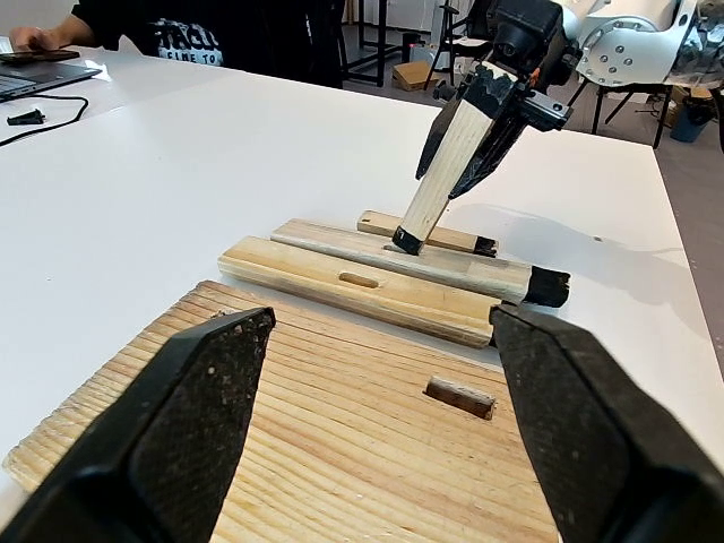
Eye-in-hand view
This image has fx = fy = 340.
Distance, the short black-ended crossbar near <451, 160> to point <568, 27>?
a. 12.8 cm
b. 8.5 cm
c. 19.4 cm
a. 12.8 cm
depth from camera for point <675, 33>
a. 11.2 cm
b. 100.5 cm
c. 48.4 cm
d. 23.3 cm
d. 23.3 cm
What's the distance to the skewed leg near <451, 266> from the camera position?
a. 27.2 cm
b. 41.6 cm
a. 27.2 cm
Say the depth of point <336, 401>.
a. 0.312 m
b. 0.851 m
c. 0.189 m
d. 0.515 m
c. 0.189 m
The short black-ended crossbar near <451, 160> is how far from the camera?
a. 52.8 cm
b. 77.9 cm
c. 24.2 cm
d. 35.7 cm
c. 24.2 cm
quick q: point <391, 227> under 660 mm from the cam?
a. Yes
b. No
a. Yes
